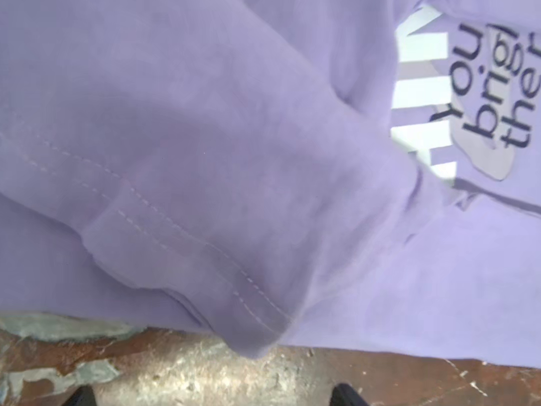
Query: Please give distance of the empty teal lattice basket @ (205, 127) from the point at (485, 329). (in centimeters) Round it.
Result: not in this picture
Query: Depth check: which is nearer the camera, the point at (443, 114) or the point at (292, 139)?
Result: the point at (292, 139)
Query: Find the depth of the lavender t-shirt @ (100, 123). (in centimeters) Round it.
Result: roughly 9 centimetres
